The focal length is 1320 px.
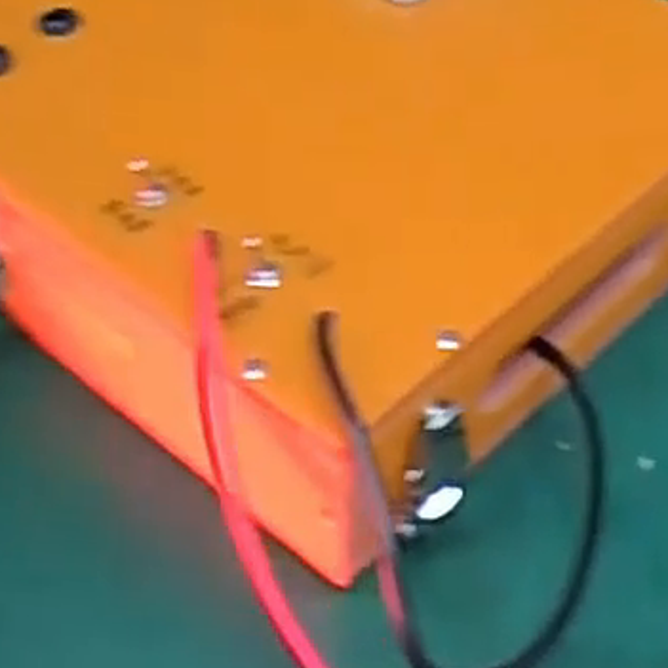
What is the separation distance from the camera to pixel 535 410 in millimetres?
352

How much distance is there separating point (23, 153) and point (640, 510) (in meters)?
0.182

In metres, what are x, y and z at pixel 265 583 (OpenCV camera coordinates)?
(-0.015, 0.054, 0.284)

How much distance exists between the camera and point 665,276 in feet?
1.220

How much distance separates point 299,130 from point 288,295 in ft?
0.210

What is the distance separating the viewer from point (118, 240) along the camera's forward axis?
1.066ft

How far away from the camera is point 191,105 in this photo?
36.0 centimetres

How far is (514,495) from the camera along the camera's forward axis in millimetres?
336

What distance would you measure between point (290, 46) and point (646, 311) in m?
0.124

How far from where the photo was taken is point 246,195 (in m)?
0.333

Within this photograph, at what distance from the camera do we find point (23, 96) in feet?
1.173

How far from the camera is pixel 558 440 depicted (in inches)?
13.95

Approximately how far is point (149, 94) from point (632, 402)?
15.5cm

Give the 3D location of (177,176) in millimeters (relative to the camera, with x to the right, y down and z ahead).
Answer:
(-39, -40, 334)

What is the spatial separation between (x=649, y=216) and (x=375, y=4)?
0.329 feet

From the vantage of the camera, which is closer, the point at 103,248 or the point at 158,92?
the point at 103,248

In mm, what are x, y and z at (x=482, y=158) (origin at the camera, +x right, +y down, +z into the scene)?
(38, -45, 344)

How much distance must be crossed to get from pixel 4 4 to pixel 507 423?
7.35 inches

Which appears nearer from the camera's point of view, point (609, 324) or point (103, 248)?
point (103, 248)

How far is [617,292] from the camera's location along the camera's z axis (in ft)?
1.168

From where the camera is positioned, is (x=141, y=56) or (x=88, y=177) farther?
(x=141, y=56)
